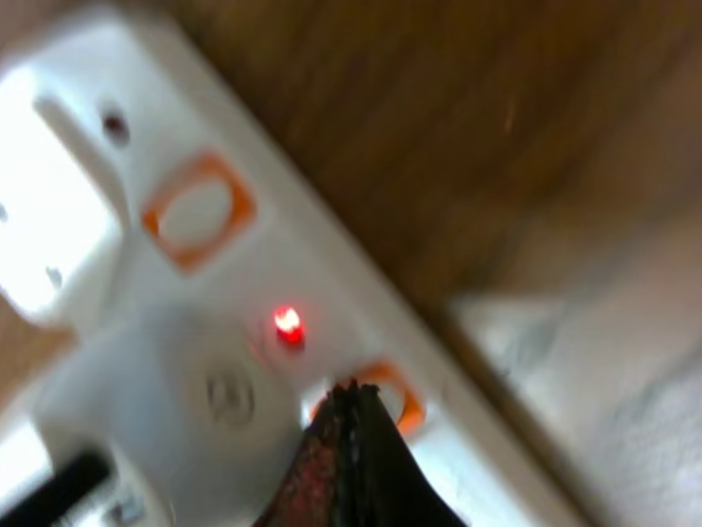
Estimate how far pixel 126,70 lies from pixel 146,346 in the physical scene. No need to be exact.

In the real scene, pixel 146,346 and pixel 126,70 are separated by 6 cm, point to point.

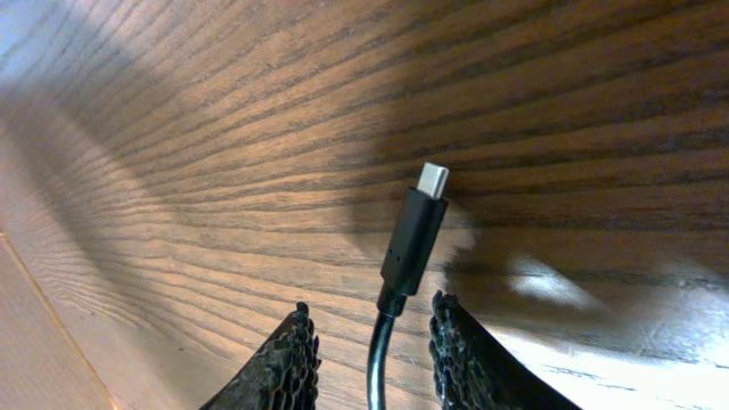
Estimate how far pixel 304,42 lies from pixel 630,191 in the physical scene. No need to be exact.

In the real scene, pixel 630,191 and pixel 304,42 are separated by 8 cm, point to point.

